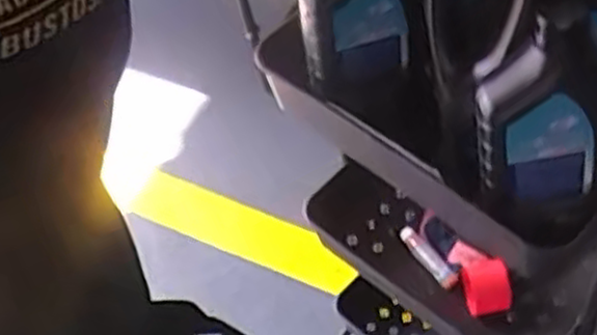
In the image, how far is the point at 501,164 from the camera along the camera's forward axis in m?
0.643

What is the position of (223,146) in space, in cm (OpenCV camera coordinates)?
(-14.9, -4.0, 167.7)

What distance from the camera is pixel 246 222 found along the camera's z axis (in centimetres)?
164.3

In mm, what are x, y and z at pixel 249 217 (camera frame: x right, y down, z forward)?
(-97, 106, 1646)

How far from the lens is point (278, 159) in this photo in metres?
1.646

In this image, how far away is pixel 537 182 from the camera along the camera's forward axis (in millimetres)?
651

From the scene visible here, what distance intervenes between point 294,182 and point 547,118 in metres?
1.043

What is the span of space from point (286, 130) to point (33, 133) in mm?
1112

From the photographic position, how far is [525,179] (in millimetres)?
648

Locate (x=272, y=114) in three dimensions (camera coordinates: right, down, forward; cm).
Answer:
(-4.8, -10.7, 166.9)

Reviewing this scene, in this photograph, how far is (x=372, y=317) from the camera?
134.1 cm

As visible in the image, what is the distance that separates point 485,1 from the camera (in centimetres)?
69.1

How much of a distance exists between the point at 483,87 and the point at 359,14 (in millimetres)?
159

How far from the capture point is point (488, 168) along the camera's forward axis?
656 mm

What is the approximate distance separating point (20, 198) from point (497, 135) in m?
0.352

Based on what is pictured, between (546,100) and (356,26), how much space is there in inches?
8.37

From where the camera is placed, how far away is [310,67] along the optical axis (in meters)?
0.780
